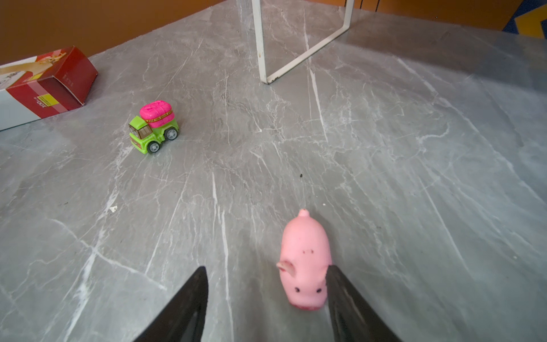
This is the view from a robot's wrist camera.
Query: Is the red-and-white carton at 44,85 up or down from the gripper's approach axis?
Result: up
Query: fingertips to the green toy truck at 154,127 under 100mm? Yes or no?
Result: no
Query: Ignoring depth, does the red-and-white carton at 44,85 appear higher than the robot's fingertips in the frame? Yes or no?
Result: yes
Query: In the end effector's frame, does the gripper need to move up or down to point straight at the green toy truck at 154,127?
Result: up
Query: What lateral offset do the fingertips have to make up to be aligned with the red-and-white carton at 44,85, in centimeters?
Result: left by 28.9cm
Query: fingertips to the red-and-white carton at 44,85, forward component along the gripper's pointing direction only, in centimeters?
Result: 21.0cm
